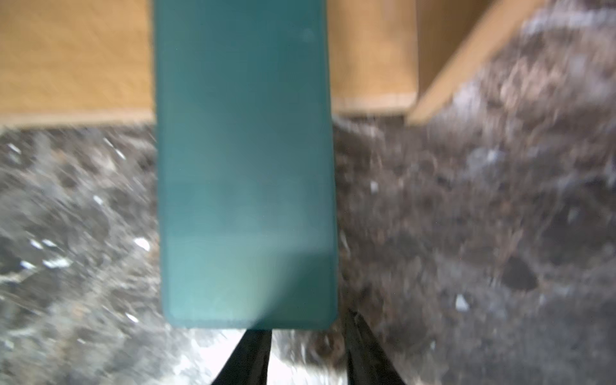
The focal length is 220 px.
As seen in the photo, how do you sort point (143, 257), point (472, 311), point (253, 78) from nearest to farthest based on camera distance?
1. point (253, 78)
2. point (472, 311)
3. point (143, 257)

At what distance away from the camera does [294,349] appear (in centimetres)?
11.4

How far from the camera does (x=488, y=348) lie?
104 millimetres

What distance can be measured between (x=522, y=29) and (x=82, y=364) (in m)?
0.307

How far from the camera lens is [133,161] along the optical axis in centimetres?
13.7

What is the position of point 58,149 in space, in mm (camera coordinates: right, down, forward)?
(-166, -29, 145)

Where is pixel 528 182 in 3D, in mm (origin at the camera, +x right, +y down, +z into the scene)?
(112, -6, 108)

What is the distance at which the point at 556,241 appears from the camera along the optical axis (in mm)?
104

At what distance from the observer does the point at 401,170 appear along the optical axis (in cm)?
11.6

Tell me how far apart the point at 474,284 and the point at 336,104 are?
10.7 cm

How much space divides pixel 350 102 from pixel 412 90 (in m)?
0.028

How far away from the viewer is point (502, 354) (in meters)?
0.103

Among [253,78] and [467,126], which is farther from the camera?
[467,126]

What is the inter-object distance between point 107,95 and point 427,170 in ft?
0.582

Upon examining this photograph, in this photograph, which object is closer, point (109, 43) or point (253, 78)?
point (253, 78)

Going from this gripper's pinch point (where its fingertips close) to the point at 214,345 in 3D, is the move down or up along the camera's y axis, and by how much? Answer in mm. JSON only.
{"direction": "down", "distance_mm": 27}

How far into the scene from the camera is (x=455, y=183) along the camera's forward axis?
0.367 feet

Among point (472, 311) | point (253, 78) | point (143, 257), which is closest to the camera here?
point (253, 78)

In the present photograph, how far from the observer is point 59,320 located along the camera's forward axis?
13.5cm

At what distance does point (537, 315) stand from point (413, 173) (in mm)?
84

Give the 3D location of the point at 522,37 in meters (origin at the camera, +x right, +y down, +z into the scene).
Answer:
(0.114, -0.078, 0.113)

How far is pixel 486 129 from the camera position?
112 mm

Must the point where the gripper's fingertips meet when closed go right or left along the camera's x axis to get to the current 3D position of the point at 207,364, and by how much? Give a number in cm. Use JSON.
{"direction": "left", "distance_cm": 5.5}

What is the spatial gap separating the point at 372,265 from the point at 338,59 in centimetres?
9.7

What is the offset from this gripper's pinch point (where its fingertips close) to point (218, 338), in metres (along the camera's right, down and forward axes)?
(-0.049, 0.023, 0.025)

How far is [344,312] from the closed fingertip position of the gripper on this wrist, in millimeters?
28

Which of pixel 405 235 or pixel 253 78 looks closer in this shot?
pixel 253 78
